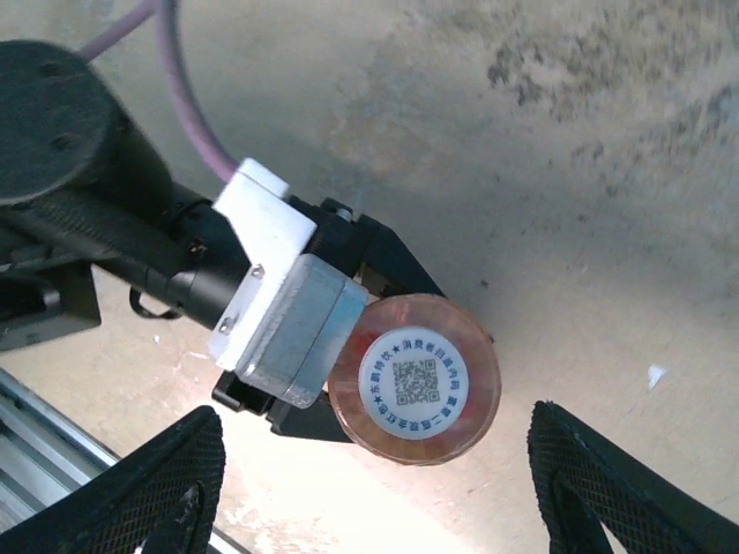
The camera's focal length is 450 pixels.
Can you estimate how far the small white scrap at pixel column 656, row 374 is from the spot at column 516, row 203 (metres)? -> 0.138 m
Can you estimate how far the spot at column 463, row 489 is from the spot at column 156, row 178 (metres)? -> 0.254 m
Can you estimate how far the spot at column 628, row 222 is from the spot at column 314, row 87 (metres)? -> 0.251 m
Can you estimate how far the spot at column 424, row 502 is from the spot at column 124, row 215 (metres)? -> 0.249 m
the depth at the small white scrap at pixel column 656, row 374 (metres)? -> 0.276 m
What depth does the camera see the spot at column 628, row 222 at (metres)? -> 0.293 m
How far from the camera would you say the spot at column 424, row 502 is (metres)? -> 0.293 m
